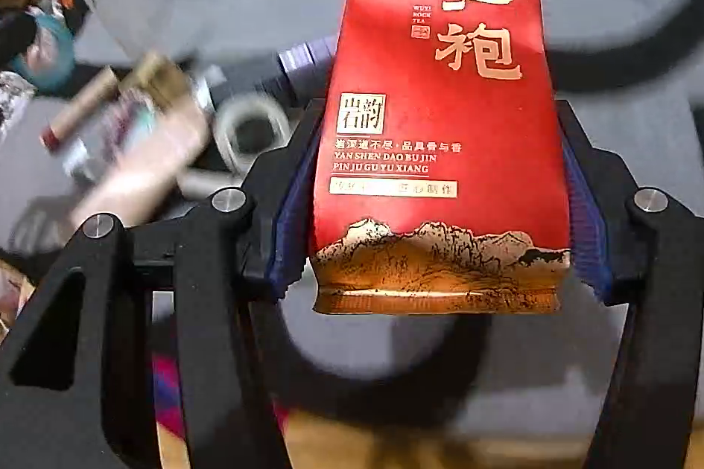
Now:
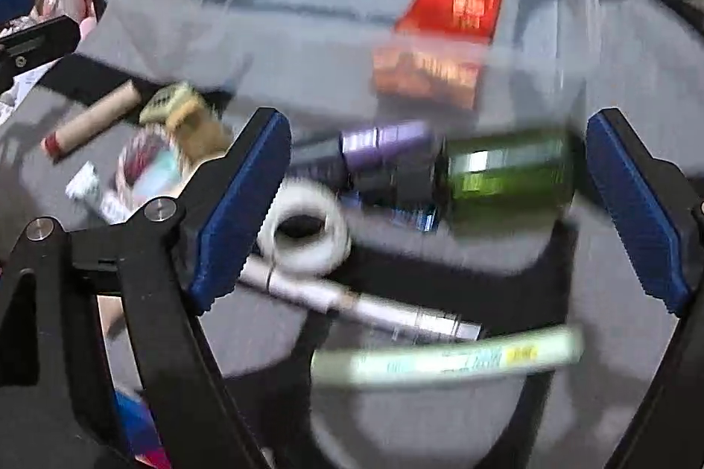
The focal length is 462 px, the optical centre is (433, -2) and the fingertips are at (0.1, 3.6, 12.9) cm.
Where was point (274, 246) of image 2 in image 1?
[234, 160]
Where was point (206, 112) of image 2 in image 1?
[173, 68]
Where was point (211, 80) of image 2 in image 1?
[179, 51]
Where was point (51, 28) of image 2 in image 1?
[10, 26]
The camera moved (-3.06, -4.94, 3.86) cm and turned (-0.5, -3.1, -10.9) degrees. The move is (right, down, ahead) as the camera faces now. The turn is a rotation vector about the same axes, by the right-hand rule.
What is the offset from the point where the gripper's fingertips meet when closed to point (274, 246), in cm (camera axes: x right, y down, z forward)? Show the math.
Match in image 1: (234, 160)
Lens distortion: too large to triangulate
Estimated depth ≈ 15.8 cm
Right of the camera ≈ -6.4 cm
Down from the camera ≈ 10.0 cm
From the fingertips = (right, down, depth) - fingertips = (-6.4, 10.0, 15.8) - (0.1, 3.6, 12.9) = (-6.5, 6.4, 2.9) cm
Would the fingertips close on that exact spot? no
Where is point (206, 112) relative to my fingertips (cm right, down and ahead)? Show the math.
Match in image 1: (173, 68)
Lens distortion: too large to triangulate
Estimated depth ≈ 20.9 cm
Right of the camera ≈ -11.5 cm
Down from the camera ≈ 5.8 cm
From the fingertips = (right, down, depth) - fingertips = (-11.5, 5.8, 20.9) - (0.1, 3.6, 12.9) = (-11.6, 2.2, 8.0) cm
Would the fingertips close on that exact spot? no
